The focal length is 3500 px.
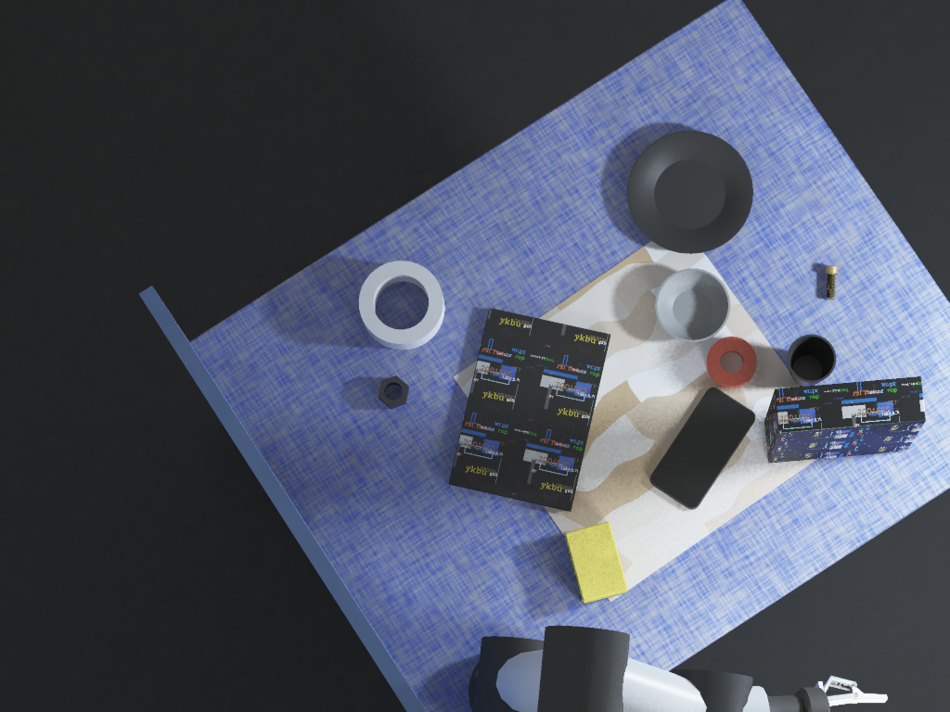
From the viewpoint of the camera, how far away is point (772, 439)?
15.193ft

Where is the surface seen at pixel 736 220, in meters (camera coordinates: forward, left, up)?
(4.801, -0.359, 0.187)

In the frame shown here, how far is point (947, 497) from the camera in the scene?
5456 mm

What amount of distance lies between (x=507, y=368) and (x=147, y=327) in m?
0.949

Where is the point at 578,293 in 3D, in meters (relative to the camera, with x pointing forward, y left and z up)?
(4.807, -0.142, 0.086)

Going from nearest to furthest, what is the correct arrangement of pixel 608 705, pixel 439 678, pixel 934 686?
1. pixel 608 705
2. pixel 439 678
3. pixel 934 686

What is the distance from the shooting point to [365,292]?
4.768 m

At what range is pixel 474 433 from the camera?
15.644 feet

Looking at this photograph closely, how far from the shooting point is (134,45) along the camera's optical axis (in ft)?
18.439

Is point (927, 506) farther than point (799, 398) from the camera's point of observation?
Yes

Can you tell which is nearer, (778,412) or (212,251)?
(778,412)

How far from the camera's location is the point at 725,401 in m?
4.766

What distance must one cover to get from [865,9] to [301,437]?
1354 millimetres

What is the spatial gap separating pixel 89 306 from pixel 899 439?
59.09 inches

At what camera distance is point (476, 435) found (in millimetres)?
4768

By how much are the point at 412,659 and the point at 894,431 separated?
726 mm

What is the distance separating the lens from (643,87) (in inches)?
191.07

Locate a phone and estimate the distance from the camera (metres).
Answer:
(702,448), 4.757 metres
